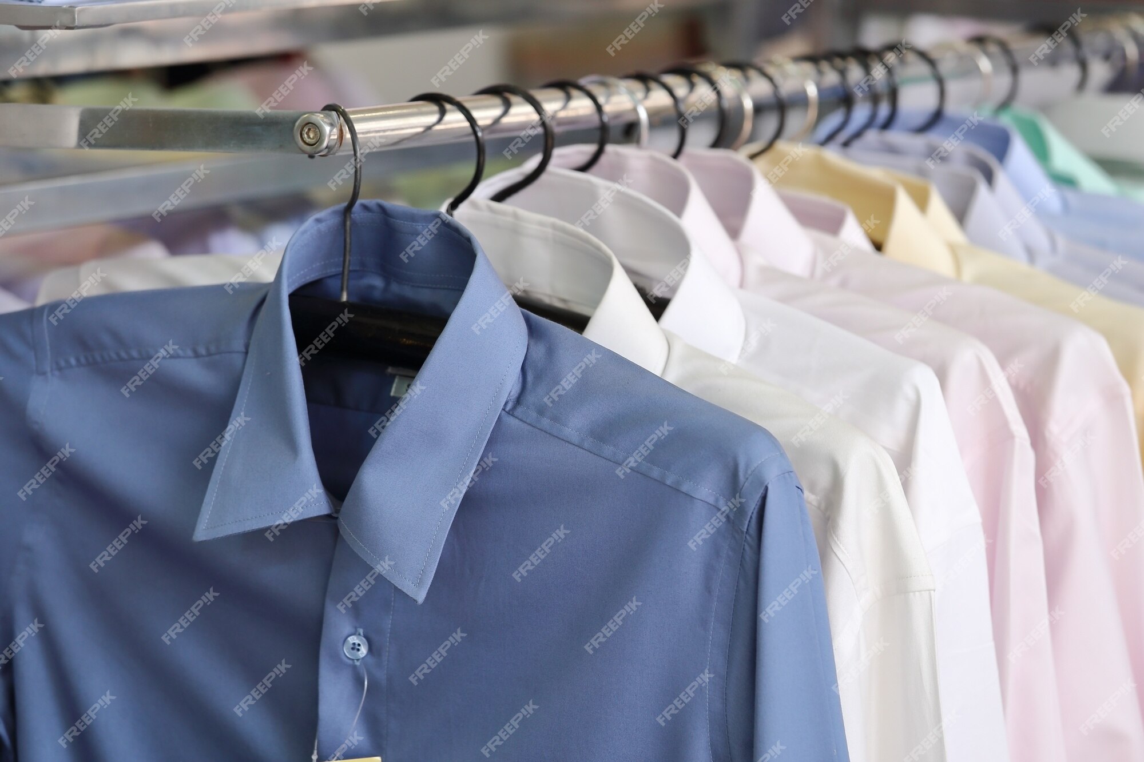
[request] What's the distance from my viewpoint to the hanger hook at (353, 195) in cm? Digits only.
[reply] 92.2
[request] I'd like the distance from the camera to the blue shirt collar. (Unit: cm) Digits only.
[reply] 86.4
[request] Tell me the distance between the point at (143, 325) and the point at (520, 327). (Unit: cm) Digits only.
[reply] 24.4
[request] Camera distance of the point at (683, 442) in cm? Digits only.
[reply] 82.9
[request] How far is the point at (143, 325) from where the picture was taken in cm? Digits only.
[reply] 97.0
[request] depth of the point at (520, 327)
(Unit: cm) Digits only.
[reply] 88.5
